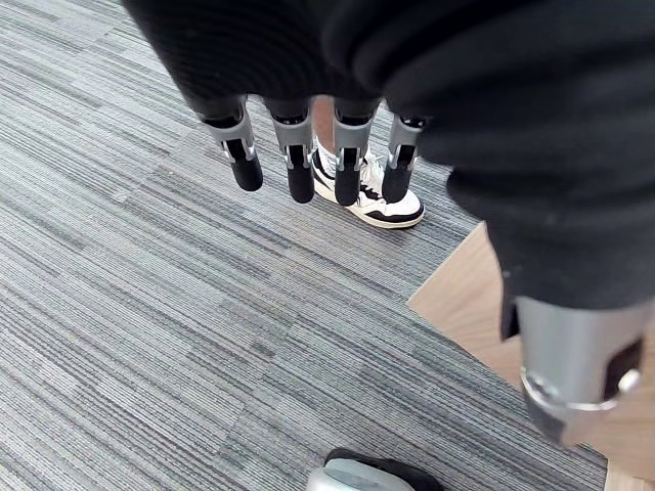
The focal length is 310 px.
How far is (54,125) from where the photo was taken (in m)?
0.775

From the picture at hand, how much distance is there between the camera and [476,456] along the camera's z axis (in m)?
0.524

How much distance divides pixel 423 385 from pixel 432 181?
1.530ft

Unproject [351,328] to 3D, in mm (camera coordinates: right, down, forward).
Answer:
(29, 143, 601)

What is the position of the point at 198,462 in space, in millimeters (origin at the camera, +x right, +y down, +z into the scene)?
(-223, 335, 501)

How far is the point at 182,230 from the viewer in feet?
2.202

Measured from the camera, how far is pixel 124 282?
0.616m

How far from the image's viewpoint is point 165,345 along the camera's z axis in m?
0.572

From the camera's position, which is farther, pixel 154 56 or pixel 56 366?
pixel 154 56

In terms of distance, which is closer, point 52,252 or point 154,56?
point 52,252

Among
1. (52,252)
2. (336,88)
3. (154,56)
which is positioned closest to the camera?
(336,88)

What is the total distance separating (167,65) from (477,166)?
71mm

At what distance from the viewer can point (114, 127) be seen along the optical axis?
2.565 feet

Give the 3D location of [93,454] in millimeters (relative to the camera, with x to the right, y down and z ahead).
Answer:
(-391, 322, 497)

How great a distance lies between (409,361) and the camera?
22.91 inches

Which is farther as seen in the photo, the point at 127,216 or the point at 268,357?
the point at 127,216

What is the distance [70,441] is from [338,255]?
55.7 centimetres

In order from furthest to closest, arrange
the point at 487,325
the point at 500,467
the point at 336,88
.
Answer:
the point at 500,467 → the point at 487,325 → the point at 336,88

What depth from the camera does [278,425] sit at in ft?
1.736

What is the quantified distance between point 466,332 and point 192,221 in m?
0.586

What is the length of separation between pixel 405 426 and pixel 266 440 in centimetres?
23.7

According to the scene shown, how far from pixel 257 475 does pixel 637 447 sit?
53.7 centimetres

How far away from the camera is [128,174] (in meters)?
0.725
